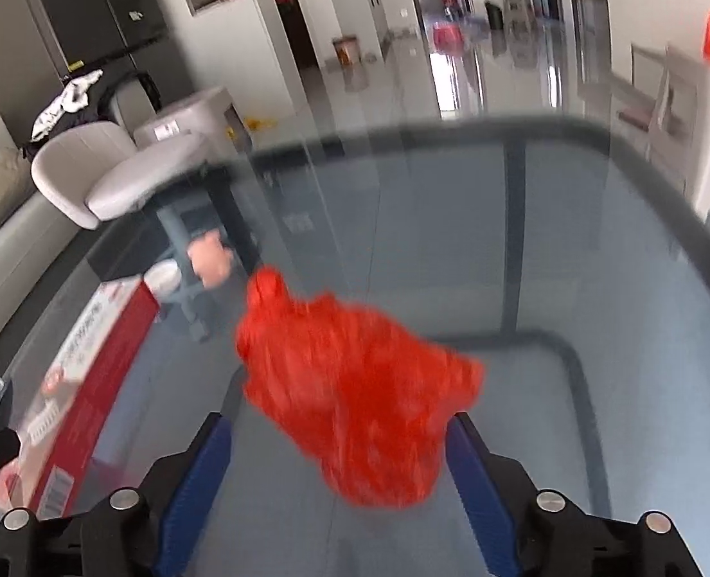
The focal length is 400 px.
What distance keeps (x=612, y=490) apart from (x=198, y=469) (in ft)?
0.601

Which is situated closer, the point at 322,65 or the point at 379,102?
the point at 379,102

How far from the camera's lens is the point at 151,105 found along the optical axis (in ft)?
3.932

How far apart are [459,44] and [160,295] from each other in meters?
4.409

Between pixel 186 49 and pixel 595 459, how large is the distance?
2.585 m

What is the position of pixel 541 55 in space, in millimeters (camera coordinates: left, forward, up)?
(-1772, 2976, 2257)

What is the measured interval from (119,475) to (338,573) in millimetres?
151

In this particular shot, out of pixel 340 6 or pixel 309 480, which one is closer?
pixel 309 480

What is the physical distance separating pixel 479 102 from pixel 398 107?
491 millimetres

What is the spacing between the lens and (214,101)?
1037mm

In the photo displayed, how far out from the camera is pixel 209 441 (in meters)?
0.091

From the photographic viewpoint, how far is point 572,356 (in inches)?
8.12

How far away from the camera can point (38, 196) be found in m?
0.903

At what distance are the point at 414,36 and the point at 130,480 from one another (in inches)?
217.09

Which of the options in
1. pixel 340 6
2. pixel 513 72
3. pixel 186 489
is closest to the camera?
pixel 186 489

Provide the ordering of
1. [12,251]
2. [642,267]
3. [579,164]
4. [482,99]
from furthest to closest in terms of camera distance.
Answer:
1. [482,99]
2. [12,251]
3. [579,164]
4. [642,267]

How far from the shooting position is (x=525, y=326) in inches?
9.06

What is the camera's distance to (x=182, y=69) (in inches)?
77.54

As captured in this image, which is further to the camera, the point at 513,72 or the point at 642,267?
the point at 513,72

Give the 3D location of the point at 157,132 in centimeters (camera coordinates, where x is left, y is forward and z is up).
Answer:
(56.8, 99.4, 47.6)

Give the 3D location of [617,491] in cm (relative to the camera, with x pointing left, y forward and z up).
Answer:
(-13.0, 14.2, -9.4)

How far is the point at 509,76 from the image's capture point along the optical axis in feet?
8.185

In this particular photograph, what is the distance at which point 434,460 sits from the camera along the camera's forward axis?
0.448ft
